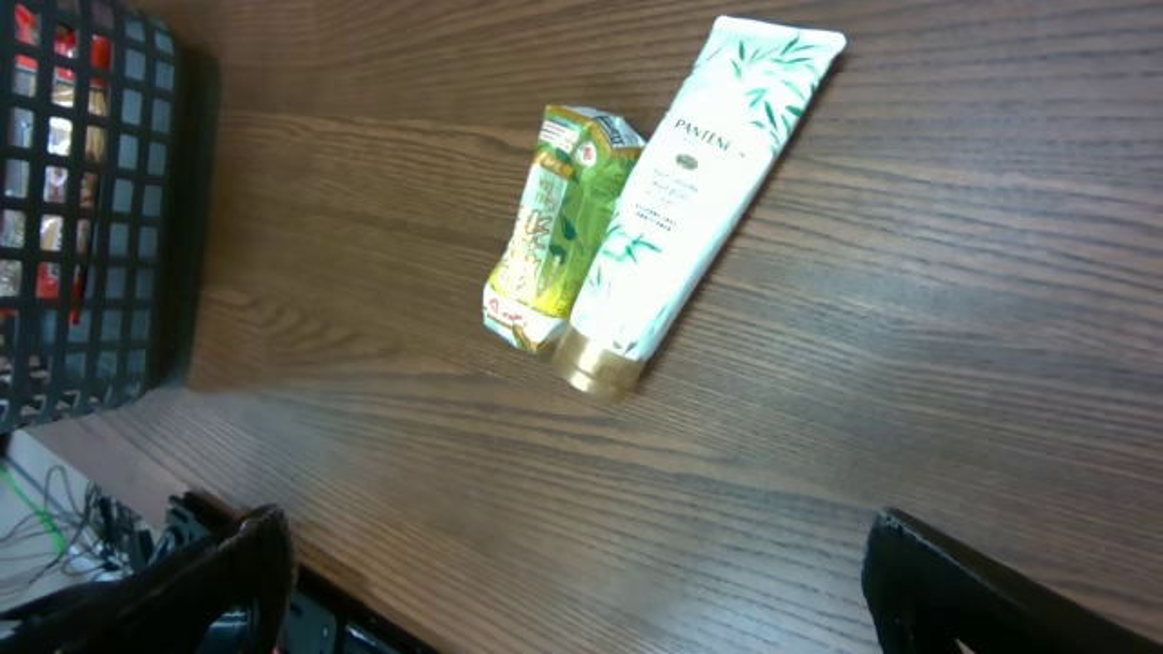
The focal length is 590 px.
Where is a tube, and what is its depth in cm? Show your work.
Position in the image: (720, 137)
Edges: (634, 167), (733, 225)
Size in the image = sqrt((733 - 634)^2 + (225 - 167)^2) = 115 px
True size ≈ 6.0 cm
Depth = focal length * true size / size in the image = 590 * 6.0 / 115 = 30.8 cm
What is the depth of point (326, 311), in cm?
47.6
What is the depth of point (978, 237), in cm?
26.7
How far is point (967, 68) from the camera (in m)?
0.27
